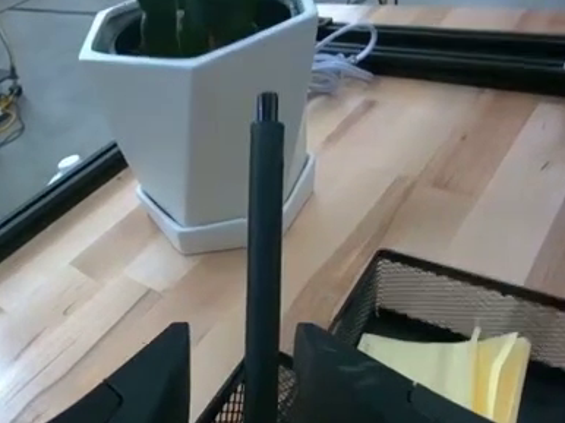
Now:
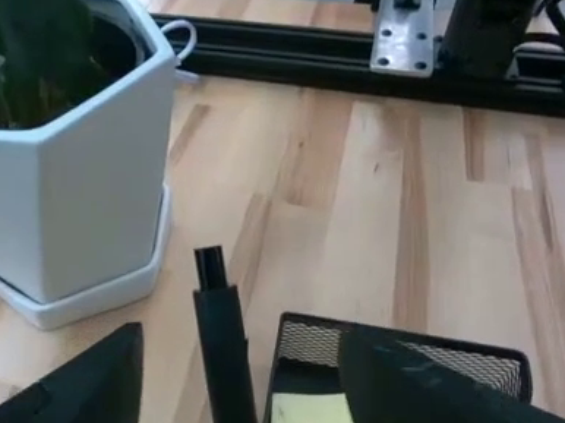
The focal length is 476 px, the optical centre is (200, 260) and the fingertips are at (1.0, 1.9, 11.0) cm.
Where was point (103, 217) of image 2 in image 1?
[240, 152]
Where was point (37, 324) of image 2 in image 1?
[178, 246]
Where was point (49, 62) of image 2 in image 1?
[218, 19]
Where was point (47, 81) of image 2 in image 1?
[215, 37]
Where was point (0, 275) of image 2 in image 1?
[159, 203]
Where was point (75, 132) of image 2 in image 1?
[223, 63]
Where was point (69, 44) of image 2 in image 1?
[237, 8]
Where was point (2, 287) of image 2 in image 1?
[158, 213]
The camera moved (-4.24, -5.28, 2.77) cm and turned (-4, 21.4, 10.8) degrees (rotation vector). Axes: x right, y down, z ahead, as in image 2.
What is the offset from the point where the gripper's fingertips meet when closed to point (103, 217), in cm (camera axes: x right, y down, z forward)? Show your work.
In image 1: (240, 152)
Lens distortion: small
Corrected for the turn = (240, 152) rotated by (4, -21.4, -10.8) degrees = (32, 122)
Disparity in y = 122 - 217 = -95 px
Pixels from centre = 122 - 260 = -138 px
Depth = (focal length * move down - pixels from centre * move ahead) / disparity = (476 * (-5.28) - (-138) * 2.77) / (-95) = (-2513.28 - (-382.26)) / (-95) = -2131.02 / (-95) = 22.4 cm
Right of the camera = (x - centre x) * depth / focal length = (103 - 200) * 22.4 / 476 = -4.6 cm
Down from the camera = (y - centre y) * depth / focal length = (217 - 260) * 22.4 / 476 = -2.0 cm
Offset = (right, down, depth) - fingertips = (-4.6, -2.0, 22.4) - (1.0, 1.9, 11.0) = (-5.6, -3.9, 11.4) cm
Would the fingertips close on that exact spot? no
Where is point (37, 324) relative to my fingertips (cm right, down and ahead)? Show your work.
In image 1: (178, 246)
Lens distortion: small
Corrected for the turn = (178, 246) rotated by (4, -21.4, -10.8) degrees = (-18, 232)
Disparity in y = 232 - 324 = -92 px
Pixels from centre = 232 - 260 = -28 px
Depth = (focal length * move down - pixels from centre * move ahead) / disparity = (476 * (-5.28) - (-28) * 2.77) / (-92) = (-2513.28 - (-77.56)) / (-92) = -2435.72 / (-92) = 26.5 cm
Right of the camera = (x - centre x) * depth / focal length = (37 - 200) * 26.5 / 476 = -9.1 cm
Down from the camera = (y - centre y) * depth / focal length = (324 - 260) * 26.5 / 476 = 3.6 cm
Offset = (right, down, depth) - fingertips = (-9.1, 3.6, 26.5) - (1.0, 1.9, 11.0) = (-10.1, 1.7, 15.5) cm
Would the fingertips close on that exact spot? no
